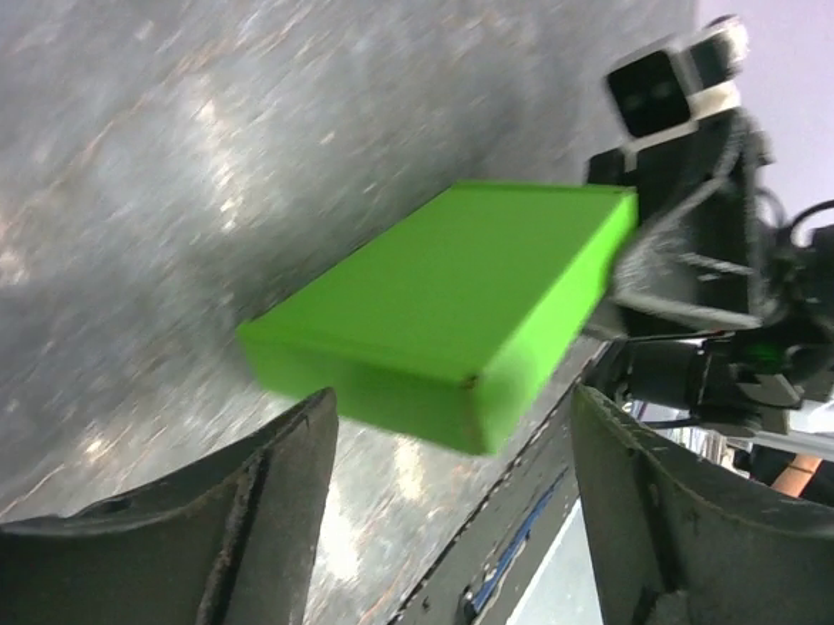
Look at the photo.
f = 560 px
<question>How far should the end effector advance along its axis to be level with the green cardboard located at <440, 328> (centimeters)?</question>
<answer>Looking down the gripper's axis, the fingertips are behind the green cardboard located at <440, 328> by 1.4 centimeters.</answer>
